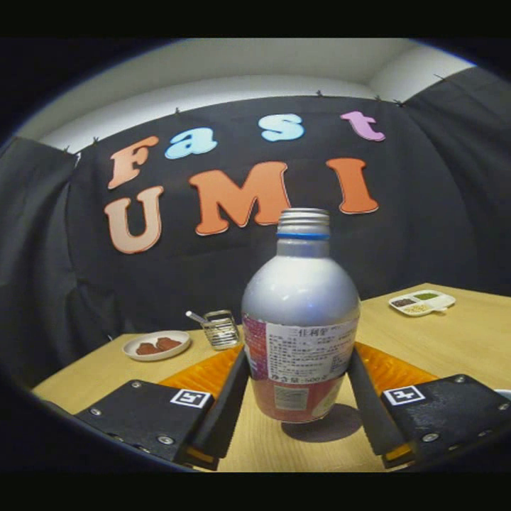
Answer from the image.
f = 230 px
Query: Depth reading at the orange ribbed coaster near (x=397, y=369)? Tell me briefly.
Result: Estimated at 0.099 m.
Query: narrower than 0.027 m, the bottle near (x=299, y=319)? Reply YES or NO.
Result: NO
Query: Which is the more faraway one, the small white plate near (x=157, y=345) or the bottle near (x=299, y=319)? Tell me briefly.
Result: I'd go with the small white plate.
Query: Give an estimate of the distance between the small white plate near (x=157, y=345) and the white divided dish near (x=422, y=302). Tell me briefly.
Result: About 0.822 m apart.
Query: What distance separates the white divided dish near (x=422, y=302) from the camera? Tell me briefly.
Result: Somewhere near 0.599 m.
